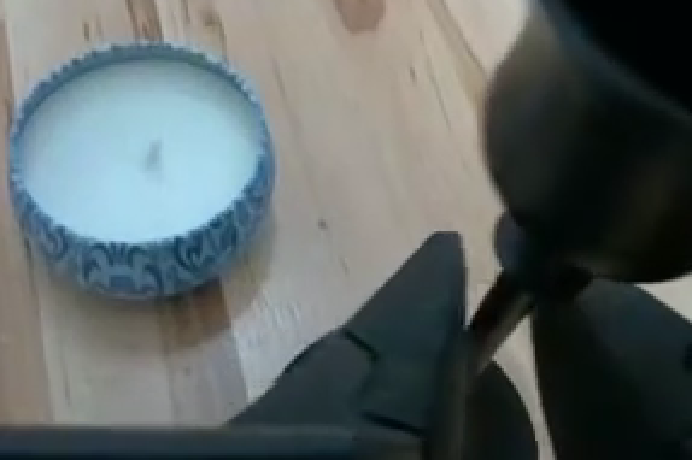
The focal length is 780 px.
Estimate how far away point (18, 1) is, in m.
0.24
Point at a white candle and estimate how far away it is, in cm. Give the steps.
Pixel: (143, 140)
Edges: (22, 158), (262, 142)
Apparent size = √((262 − 22)² + (158 − 142)²) = 241 px
Physical size ≈ 5.6 cm
Distance from the camera = focal length × physical size ÷ apparent size = 780 × 5.6 ÷ 241 = 18.1 cm
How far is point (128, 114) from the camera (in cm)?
19.7
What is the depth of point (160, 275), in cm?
18.4
